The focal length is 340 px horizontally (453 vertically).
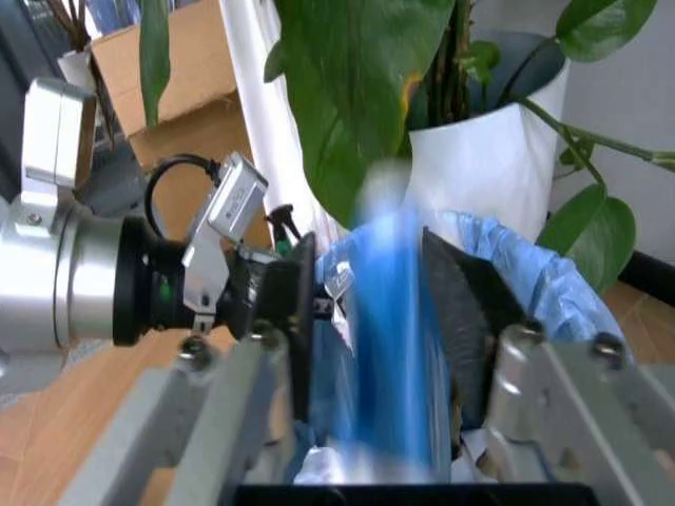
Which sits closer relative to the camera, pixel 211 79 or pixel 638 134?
pixel 638 134

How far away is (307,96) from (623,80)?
630 millimetres

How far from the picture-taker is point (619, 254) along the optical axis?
0.26 m

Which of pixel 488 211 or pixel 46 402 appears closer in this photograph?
pixel 488 211

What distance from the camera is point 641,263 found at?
2.225 ft

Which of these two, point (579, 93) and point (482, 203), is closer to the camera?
point (482, 203)

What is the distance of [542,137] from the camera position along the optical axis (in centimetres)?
39.3

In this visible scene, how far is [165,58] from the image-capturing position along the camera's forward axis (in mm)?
329

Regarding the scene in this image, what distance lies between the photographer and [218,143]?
91.8cm

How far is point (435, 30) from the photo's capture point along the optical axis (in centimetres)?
20.9

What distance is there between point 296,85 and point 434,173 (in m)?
0.17

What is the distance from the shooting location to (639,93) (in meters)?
0.60

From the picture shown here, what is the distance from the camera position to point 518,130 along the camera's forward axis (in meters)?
0.38

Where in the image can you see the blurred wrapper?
(384, 317)

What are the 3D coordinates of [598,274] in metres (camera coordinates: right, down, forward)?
(0.209, 0.011, 0.267)

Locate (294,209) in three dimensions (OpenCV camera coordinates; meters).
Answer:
(-0.101, -0.088, 0.860)

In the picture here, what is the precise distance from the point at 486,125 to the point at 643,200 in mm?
509

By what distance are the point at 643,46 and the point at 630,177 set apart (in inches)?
7.04
